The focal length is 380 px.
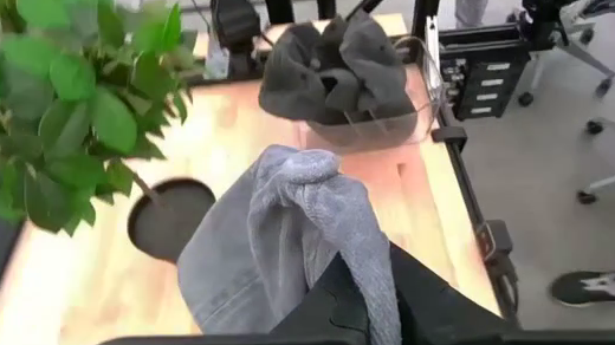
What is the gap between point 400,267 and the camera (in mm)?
81

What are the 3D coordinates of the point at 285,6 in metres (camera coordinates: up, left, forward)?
(0.452, 0.058, 1.056)

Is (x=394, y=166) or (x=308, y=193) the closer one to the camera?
(x=308, y=193)

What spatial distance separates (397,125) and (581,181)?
1.381 m

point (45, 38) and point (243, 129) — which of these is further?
point (243, 129)

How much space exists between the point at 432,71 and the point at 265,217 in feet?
2.188

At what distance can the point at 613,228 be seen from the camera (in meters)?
1.409

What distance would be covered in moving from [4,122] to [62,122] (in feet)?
0.096

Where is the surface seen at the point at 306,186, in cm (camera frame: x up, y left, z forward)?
(-0.4, 0.0, 10.4)

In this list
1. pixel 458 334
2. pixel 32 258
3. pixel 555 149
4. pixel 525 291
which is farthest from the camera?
pixel 555 149

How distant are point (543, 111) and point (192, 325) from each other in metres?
1.878

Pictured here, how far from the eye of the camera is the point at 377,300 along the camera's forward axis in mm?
70

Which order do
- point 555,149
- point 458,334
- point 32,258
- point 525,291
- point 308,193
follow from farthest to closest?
point 555,149
point 525,291
point 32,258
point 308,193
point 458,334

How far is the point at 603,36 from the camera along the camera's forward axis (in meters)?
2.054

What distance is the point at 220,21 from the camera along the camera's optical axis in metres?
0.688

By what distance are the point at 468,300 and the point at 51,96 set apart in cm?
27.0

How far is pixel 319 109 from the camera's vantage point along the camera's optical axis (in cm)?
55.9

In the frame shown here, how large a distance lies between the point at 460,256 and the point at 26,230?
682mm

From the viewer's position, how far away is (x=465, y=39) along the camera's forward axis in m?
0.786

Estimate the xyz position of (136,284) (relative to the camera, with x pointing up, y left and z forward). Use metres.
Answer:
(-0.163, 0.248, 0.564)

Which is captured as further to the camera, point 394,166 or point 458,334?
point 394,166

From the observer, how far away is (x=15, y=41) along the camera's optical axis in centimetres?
24.1

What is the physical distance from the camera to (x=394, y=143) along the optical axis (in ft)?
2.146
